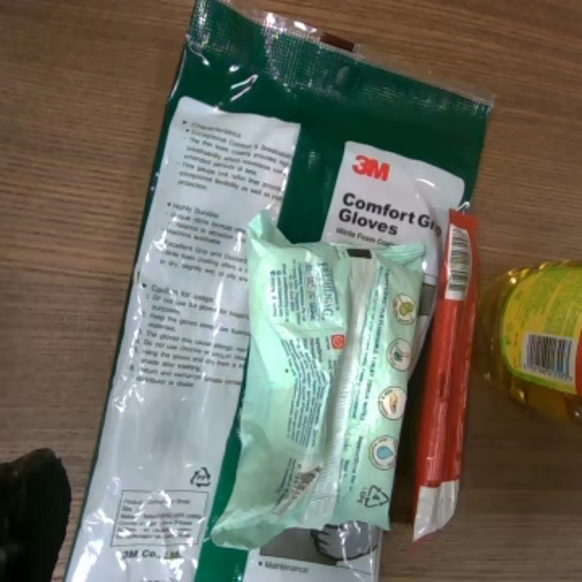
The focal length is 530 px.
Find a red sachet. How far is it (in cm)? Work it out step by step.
Location: (447, 372)
Edge pixels: (432, 532), (460, 210)
Size in the image = √((460 − 432)² + (532 − 210)²) = 323 px
Physical size ≈ 14.4 cm
Distance from the camera = focal length × physical size ÷ size in the image = 530 × 14.4 ÷ 323 = 23.6 cm
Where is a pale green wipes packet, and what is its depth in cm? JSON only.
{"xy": [316, 388], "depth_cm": 19.1}
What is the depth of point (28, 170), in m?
0.208
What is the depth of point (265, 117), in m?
0.217
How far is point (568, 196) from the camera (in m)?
0.266
